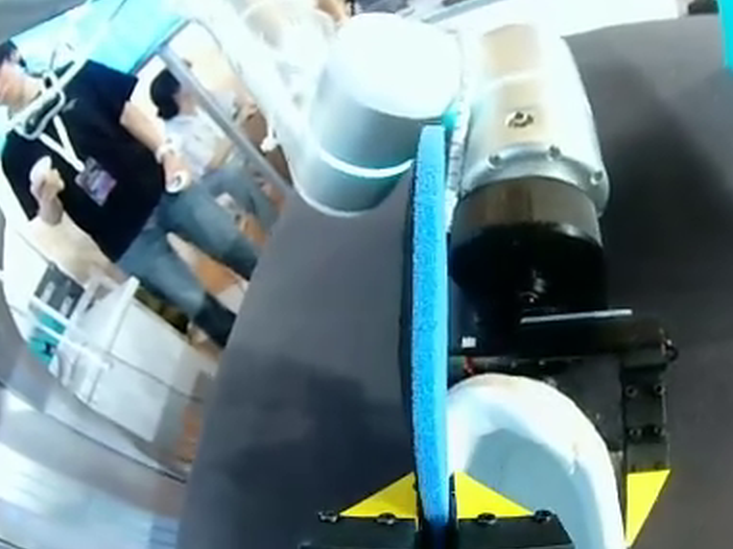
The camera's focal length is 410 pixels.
[INFO] farther from lens, pixel [154, 438] or the thin insole @ [428, 296]: pixel [154, 438]
[INFO] Distance (pixel [603, 505], the thin insole @ [428, 296]) (millimeters): 94
[INFO] depth at pixel [307, 488] (millimeters): 269
[INFO] measured depth of pixel [549, 310] (millimeters): 185
[INFO] estimated depth of pixel [603, 505] (millimeters): 98
